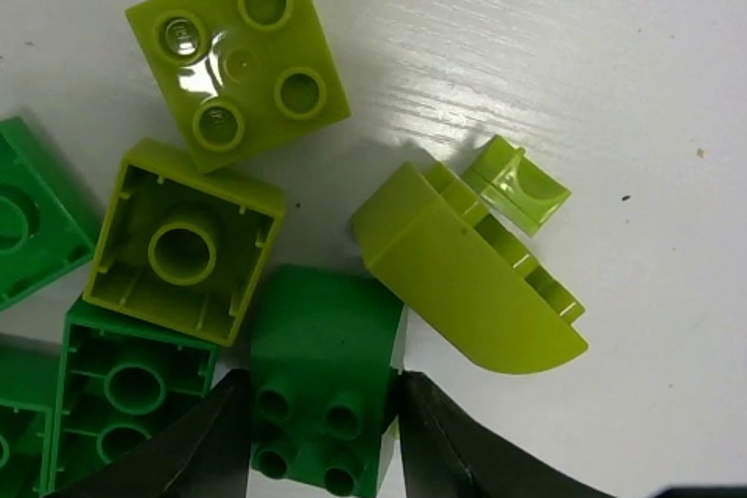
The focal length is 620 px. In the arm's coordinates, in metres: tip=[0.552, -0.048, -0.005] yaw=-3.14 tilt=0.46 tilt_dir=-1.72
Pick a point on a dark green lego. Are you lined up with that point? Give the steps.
Dark green lego: at (327, 335)
Going straight down, the gripper lands at: (325, 381)
Offset right in the picture: about 0.000 m
Offset up in the picture: about 0.019 m
Picture right, in the arm's axes = (cos(yaw), sin(yaw)) = (cos(-3.14), sin(-3.14)) = (-1.000, -0.002)
Picture up, in the arm's axes = (-sin(yaw), cos(yaw)) = (0.002, -1.000)
Move = offset right * picture right + offset up * picture up = 0.000 * (-1.000, -0.002) + 0.019 * (0.002, -1.000) = (0.000, -0.019) m
Target = tip + move = (0.552, -0.048) + (0.000, -0.019) = (0.552, -0.067) m
Distance to move = sqrt(0.000^2 + (-0.019)^2) = 0.019 m
Lined up (within 0.02 m)? 0.019 < 0.02, so yes
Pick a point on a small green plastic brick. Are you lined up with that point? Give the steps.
Small green plastic brick: at (234, 44)
Going straight down, the gripper lands at: (325, 381)
Offset right in the picture: about -0.016 m
Offset up in the picture: about 0.076 m
Picture right, in the arm's axes = (cos(yaw), sin(yaw)) = (cos(-3.14), sin(-3.14)) = (-1.000, -0.002)
Picture up, in the arm's axes = (-sin(yaw), cos(yaw)) = (0.002, -1.000)
Move = offset right * picture right + offset up * picture up = -0.016 * (-1.000, -0.002) + 0.076 * (0.002, -1.000) = (0.016, -0.076) m
Target = tip + move = (0.552, -0.048) + (0.016, -0.076) = (0.568, -0.124) m
Distance to move = sqrt(0.016^2 + (-0.076)^2) = 0.078 m
Lined up (within 0.02 m)? 0.078 >= 0.02, so no
